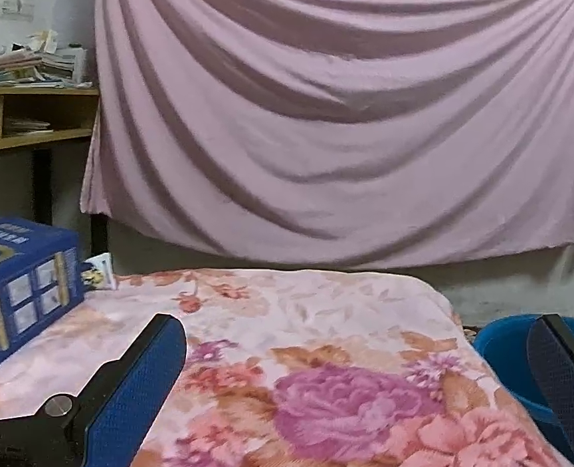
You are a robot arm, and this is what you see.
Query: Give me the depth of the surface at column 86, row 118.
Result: approximately 1.22 metres
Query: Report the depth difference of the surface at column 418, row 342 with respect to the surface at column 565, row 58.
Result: approximately -0.65 metres
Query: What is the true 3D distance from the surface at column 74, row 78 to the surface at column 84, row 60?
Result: approximately 0.07 metres
